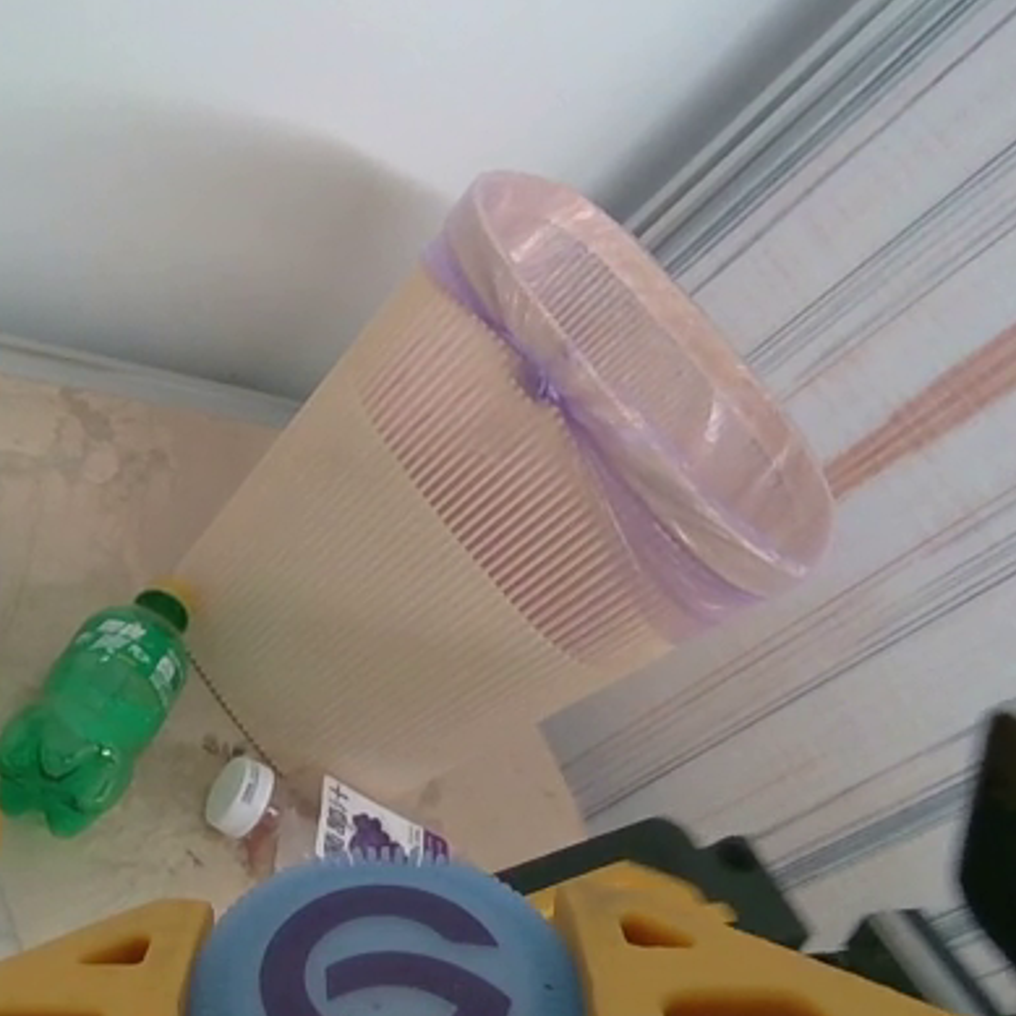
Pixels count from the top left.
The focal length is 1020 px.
Operator: If claim one is that the green bottle at [69, 750] is narrower than the beige bin at [539, 481] and claim two is that the green bottle at [69, 750] is wider than the beige bin at [539, 481], which is mistaken, claim two or claim one? Return JSON.
Robot: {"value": "claim two"}
Operator: Relative to the green bottle at [69, 750], is steering to the right a move away from or toward it? Return JSON.
Robot: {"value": "away from"}
Operator: In a smallest-to-largest lineup, would putting the beige bin at [539, 481] after the green bottle at [69, 750] be a mistake? Return JSON.
Robot: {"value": "no"}
